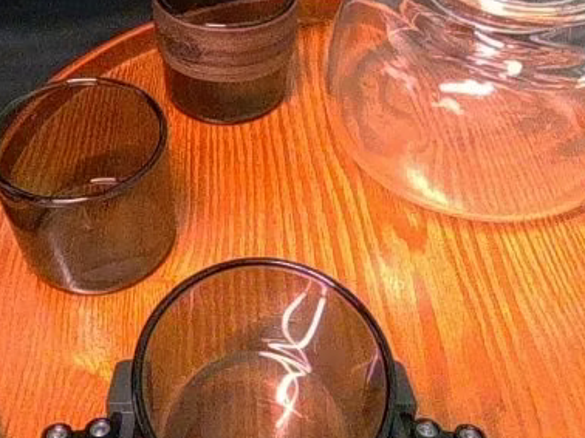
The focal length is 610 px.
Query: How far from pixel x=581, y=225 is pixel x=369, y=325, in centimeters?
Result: 14.8 centimeters
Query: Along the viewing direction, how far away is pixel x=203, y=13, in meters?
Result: 0.320 meters
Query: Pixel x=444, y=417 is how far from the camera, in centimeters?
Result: 21.9 centimeters
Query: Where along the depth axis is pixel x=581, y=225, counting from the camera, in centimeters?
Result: 27.9 centimeters
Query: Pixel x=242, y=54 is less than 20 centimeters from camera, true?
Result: no
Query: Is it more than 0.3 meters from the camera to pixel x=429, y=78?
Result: no
